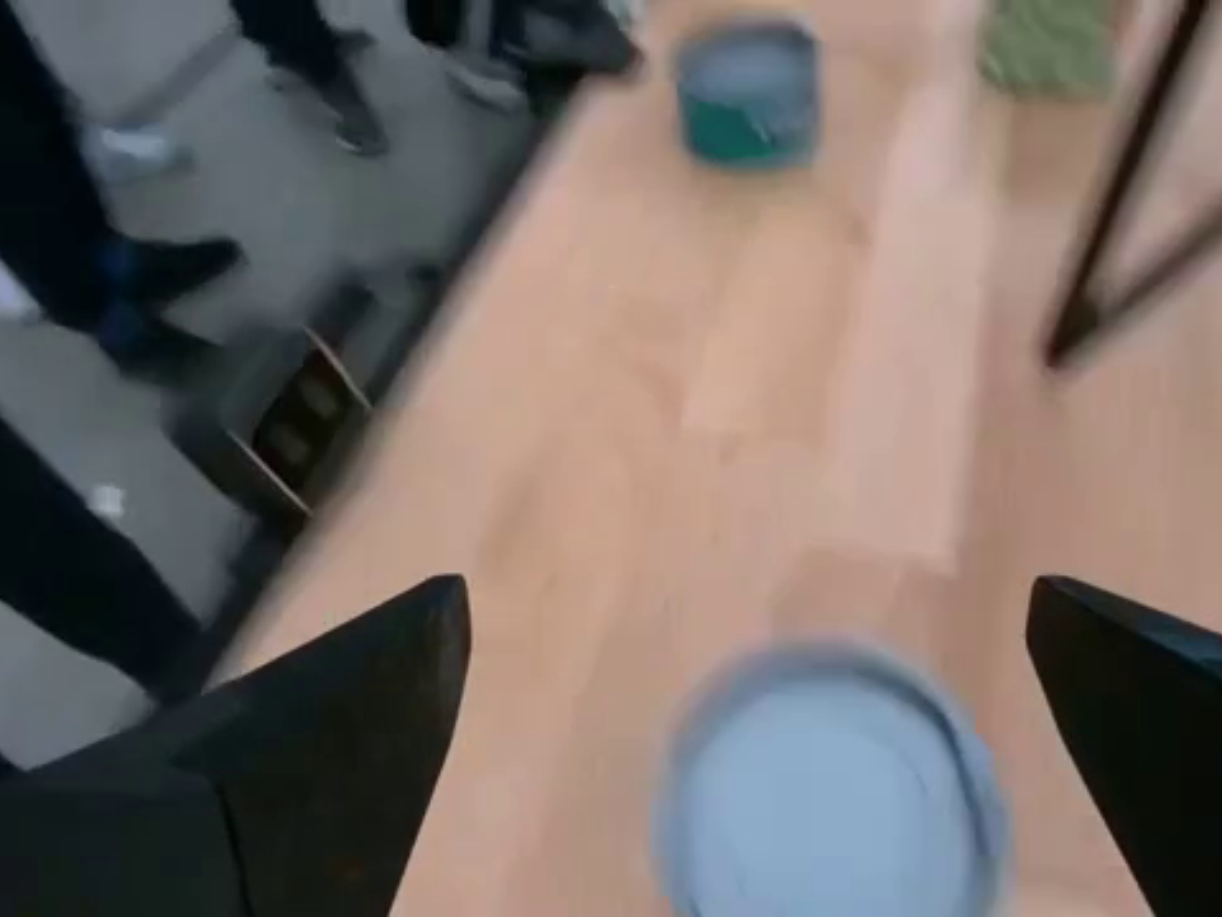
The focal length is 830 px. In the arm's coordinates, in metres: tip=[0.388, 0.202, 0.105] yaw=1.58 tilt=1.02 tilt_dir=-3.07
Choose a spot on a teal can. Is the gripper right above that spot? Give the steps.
Teal can: pixel (749, 64)
Going straight down, the gripper lands at: (773, 758)
Offset right in the image: about 0.010 m, ignoring height (the point only appears left of the landing spot because of the viewpoint)
Offset up in the image: about 0.290 m
Image right, in the arm's axes = (cos(yaw), sin(yaw)) = (cos(1.58), sin(1.58)) = (-0.009, 1.000)
Image up, in the arm's axes = (-sin(yaw), cos(yaw)) = (-1.000, -0.009)
Move = offset right * image right + offset up * image up = 0.010 * (-0.009, 1.000) + 0.290 * (-1.000, -0.009) = (-0.290, 0.007) m
Goal = tip + move = (0.388, 0.202) + (-0.290, 0.007) = (0.098, 0.209) m
Distance to move = sqrt((-0.290)^2 + 0.007^2) = 0.290 m
Lined up (within 0.02 m)? 0.290 >= 0.02, so no
